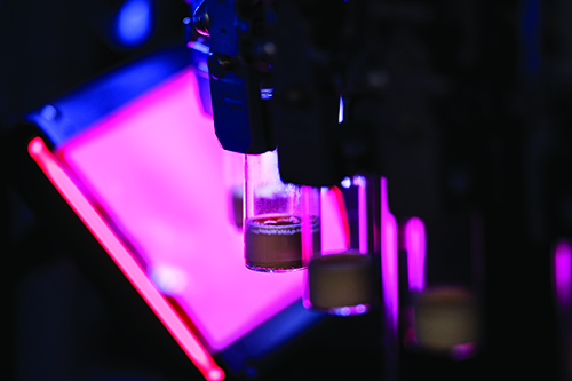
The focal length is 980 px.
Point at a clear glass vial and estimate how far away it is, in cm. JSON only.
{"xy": [278, 219], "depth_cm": 30.0}
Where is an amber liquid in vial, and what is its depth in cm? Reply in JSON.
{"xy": [277, 243], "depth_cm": 28.6}
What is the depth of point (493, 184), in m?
0.22
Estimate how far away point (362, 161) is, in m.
0.23
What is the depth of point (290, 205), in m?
0.31
